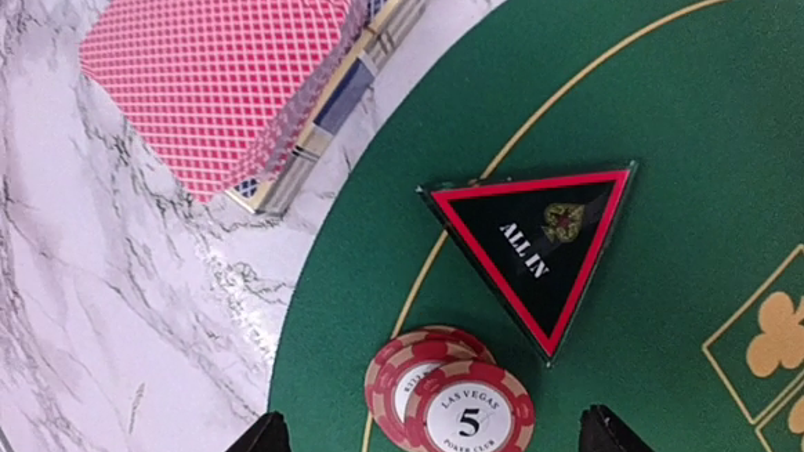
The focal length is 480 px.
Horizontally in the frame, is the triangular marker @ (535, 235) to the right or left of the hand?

right

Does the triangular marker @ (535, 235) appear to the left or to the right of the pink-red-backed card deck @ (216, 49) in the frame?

right

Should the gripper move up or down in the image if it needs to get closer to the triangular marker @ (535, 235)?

up

